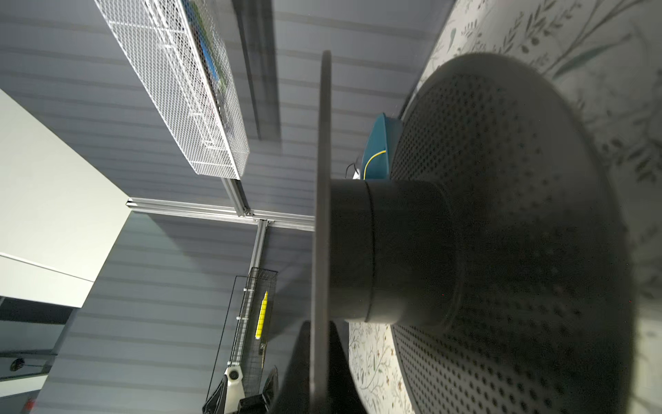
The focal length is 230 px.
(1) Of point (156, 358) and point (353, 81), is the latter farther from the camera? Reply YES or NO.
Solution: NO.
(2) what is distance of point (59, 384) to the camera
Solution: About 70.2 centimeters.
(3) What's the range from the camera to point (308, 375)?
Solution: About 6.4 centimeters.
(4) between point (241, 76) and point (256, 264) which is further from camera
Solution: Point (256, 264).
